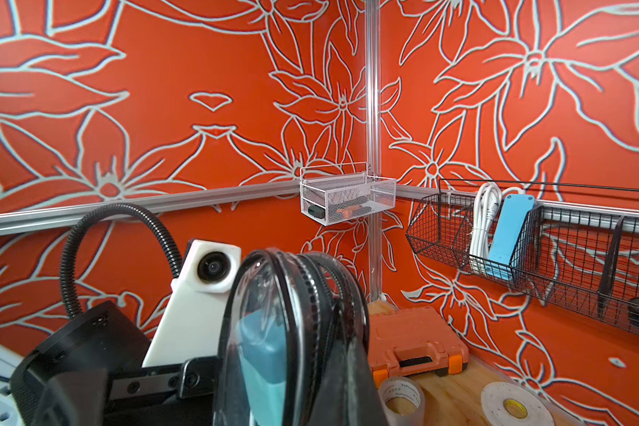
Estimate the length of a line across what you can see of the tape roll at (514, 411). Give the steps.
Physical size ≈ 13.0 cm
Edges: (483, 411), (548, 411)
Size in the image = 548 − 483 = 65 px
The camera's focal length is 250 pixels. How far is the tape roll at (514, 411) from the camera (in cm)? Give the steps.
Depth = focal length × physical size / size in the image = 250 × 13.0 / 65 = 50.0 cm
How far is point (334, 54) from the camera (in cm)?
74.3
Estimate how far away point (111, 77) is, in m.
0.470
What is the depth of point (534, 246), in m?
0.503
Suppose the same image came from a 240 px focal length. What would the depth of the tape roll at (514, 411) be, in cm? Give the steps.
Depth = focal length × physical size / size in the image = 240 × 13.0 / 65 = 48.0 cm
